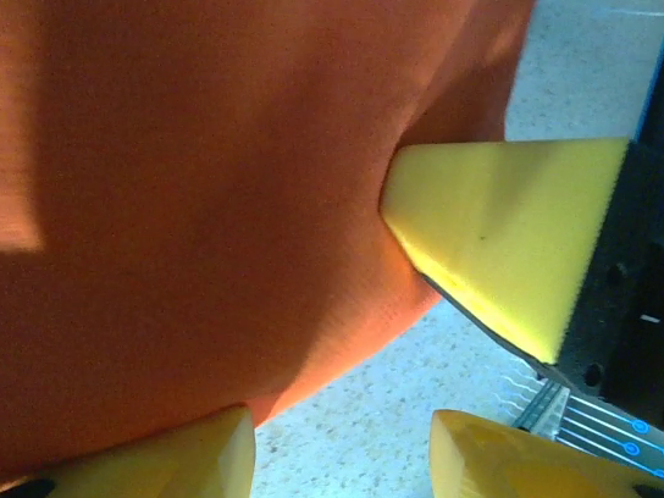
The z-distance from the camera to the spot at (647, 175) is 11.4 cm.
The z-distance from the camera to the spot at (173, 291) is 8.5 cm.
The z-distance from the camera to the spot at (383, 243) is 11.9 cm.
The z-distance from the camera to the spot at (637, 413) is 11.2 cm.
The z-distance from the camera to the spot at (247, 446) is 8.7 cm.
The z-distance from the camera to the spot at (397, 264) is 12.5 cm.
